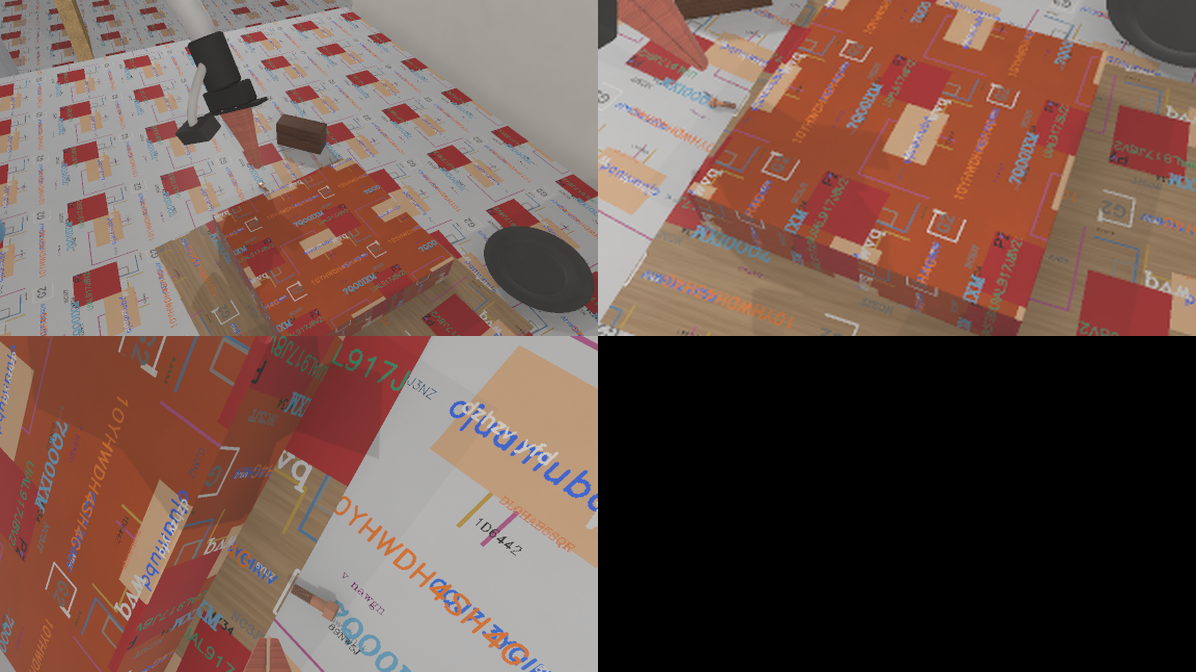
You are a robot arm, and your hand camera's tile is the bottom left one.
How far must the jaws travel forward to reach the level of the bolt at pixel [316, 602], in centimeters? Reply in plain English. For the fingertips to be even with the bolt at pixel [316, 602], the arm must advance 3.9 cm.
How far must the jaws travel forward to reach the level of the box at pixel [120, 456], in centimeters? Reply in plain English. For the fingertips to be even with the box at pixel [120, 456], the arm must advance 4.7 cm.
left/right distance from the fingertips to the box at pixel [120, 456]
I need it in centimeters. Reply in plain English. Seen from the wrist camera, the box at pixel [120, 456] is offset from the fingertips by 6.0 cm left.
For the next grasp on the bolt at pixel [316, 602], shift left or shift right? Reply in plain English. Compared with the jaws, the bolt at pixel [316, 602] is off to the right.
